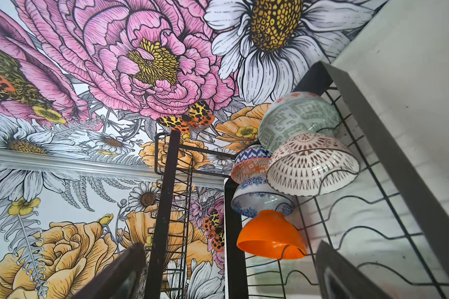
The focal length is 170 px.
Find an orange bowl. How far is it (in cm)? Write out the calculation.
Position in the image: (270, 235)
Endpoints: (242, 228), (304, 241)
Span in pixels = √((304 − 242)² + (241 − 228)²) = 63 px
Actual span ≈ 9.7 cm
Distance = focal length × actual span ÷ span in pixels = 170 × 9.7 ÷ 63 = 26.2 cm
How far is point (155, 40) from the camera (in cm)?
29.5
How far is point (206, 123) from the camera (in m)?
0.484
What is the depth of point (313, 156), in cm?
28.2
